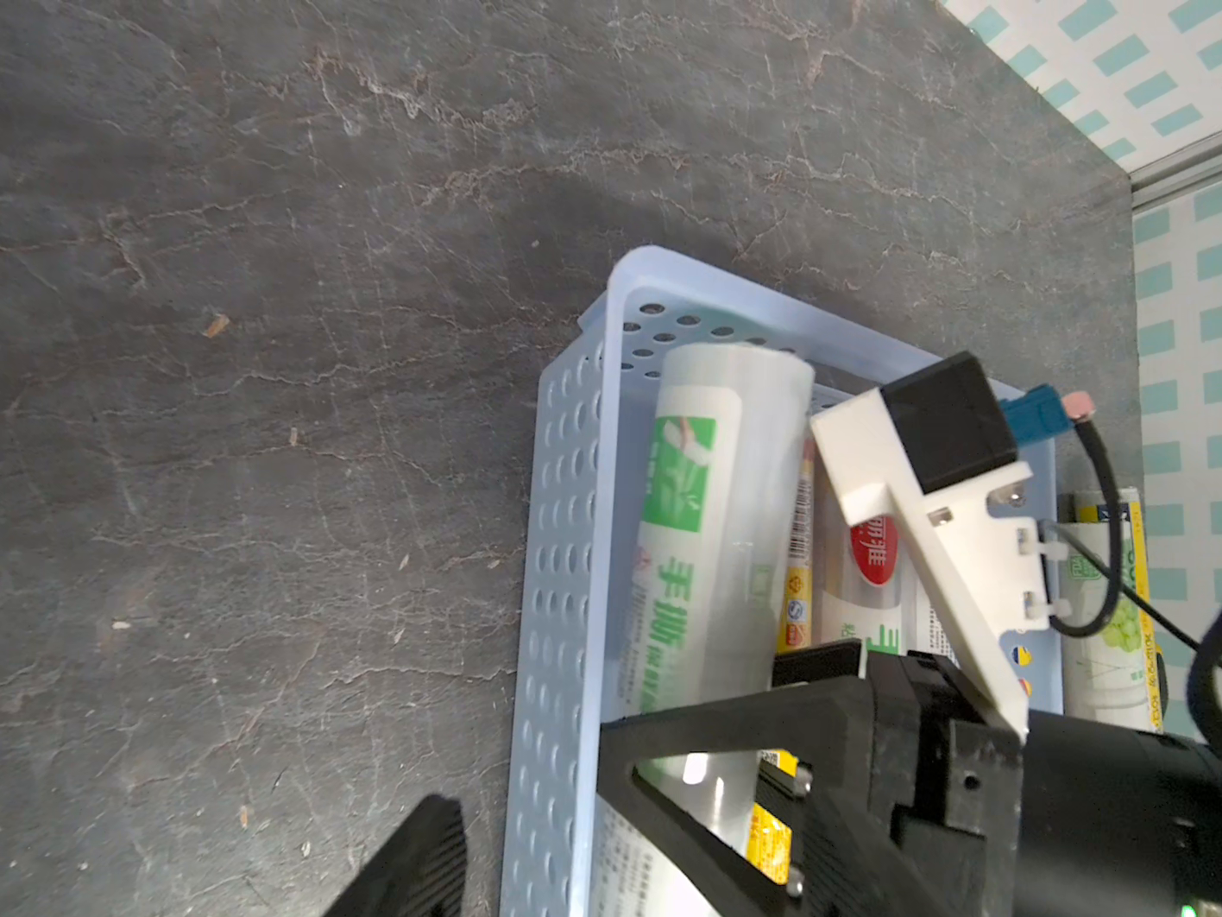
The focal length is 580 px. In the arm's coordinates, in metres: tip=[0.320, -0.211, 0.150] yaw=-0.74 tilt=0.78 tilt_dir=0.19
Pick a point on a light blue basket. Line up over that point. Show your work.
Light blue basket: pixel (672, 300)
Where the gripper would land: (428, 695)
Offset right in the picture ≈ 0.051 m
Offset up in the picture ≈ 0.121 m
Picture right, in the arm's axes = (cos(yaw), sin(yaw)) = (cos(-0.74), sin(-0.74)) = (0.738, -0.674)
Picture up, in the arm's axes = (-sin(yaw), cos(yaw)) = (0.674, 0.738)
Move = offset right × picture right + offset up × picture up = 0.051 × (0.738, -0.674) + 0.121 × (0.674, 0.738) = (0.119, 0.055) m
Target = tip + move = (0.320, -0.211) + (0.119, 0.055) = (0.439, -0.156) m
Distance to move = √(0.119² + 0.055²) = 0.131 m
Lined up before the move (within 0.02 m)? 0.131 ≥ 0.02, so no
